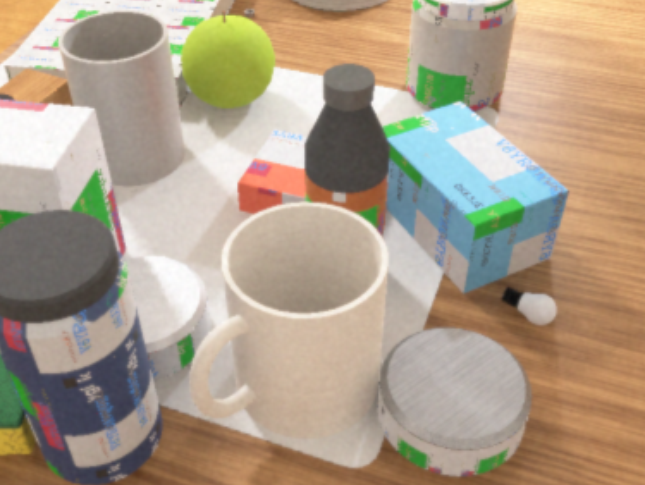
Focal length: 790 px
What's the range from the camera to the jar seen at (461, 36), in centimetres? Tell me briefly.

I'd say 65.4cm.

Estimate depth: the bulb seen at (532, 305). (in centimetres) Tell me briefly.

It's 52.0cm away.

Which one's further back, point (98, 31) or the mug seen at (300, 351)? Tell me briefly.

Point (98, 31), by depth.

